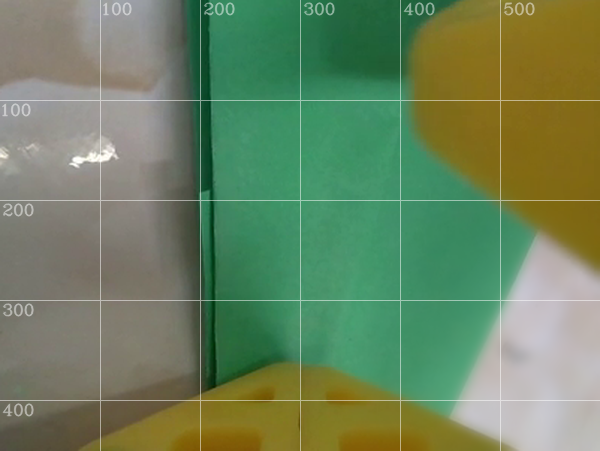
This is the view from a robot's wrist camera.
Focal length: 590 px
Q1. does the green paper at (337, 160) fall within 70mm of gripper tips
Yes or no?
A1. Yes

